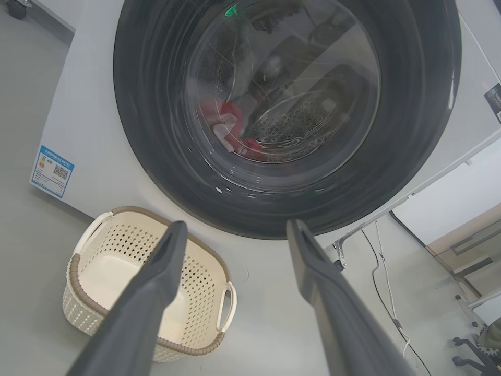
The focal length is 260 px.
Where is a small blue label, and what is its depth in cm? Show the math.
Position in the image: (52, 171)
Opposite edges: (35, 165), (69, 178)
Size in the image = sqrt((69 - 35)^2 + (178 - 165)^2) = 36 px
True size: about 6.6 cm
Distance = focal length * true size / size in the image = 260 * 6.6 / 36 = 47.7 cm
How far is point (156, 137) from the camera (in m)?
0.370
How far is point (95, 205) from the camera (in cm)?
49.4
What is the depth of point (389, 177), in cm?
37.2
